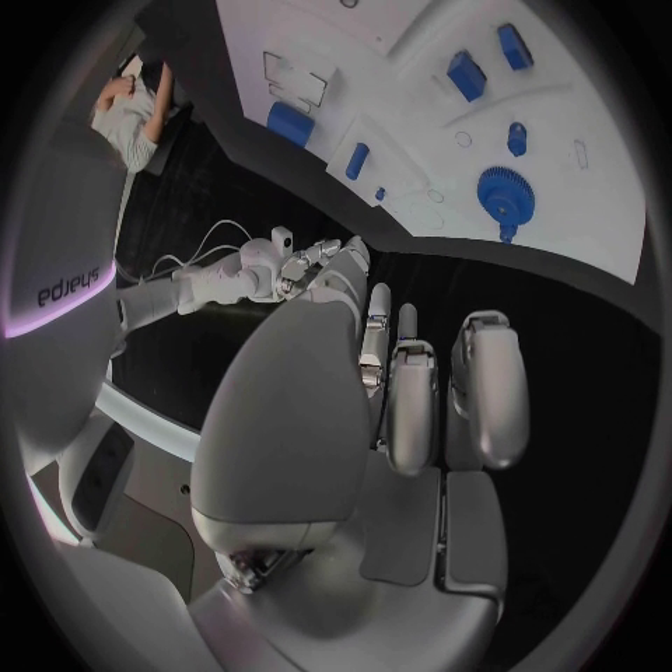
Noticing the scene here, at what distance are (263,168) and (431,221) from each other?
1.434 feet

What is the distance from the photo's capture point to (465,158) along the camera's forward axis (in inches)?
4.82

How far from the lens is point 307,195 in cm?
46.5

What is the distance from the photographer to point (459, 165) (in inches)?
5.30

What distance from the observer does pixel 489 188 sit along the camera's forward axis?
0.120 m

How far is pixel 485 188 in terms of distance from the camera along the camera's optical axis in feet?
0.409

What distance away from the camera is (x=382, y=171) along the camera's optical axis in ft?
0.699

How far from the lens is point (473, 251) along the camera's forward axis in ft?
0.850

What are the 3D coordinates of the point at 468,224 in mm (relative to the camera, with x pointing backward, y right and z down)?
(-207, 181, -126)

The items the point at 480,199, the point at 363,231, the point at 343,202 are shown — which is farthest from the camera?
the point at 363,231

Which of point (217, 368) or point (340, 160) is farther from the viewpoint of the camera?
point (217, 368)

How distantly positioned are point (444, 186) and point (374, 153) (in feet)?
0.298

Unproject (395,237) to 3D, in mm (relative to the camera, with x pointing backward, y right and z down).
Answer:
(-421, 140, -196)

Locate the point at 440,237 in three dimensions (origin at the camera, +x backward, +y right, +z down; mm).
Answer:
(-295, 186, -147)

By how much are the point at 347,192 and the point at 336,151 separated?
12.7cm

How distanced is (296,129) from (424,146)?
0.177 m

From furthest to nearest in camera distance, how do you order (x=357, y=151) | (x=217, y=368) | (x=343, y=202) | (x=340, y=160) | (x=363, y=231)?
1. (x=217, y=368)
2. (x=363, y=231)
3. (x=343, y=202)
4. (x=340, y=160)
5. (x=357, y=151)

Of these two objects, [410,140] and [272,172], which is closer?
[410,140]

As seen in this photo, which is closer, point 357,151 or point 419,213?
point 357,151

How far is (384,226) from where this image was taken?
1.323ft

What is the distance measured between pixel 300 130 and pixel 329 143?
0.146 feet

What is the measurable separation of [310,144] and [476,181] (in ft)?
0.787

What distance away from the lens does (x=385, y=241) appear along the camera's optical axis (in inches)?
19.04
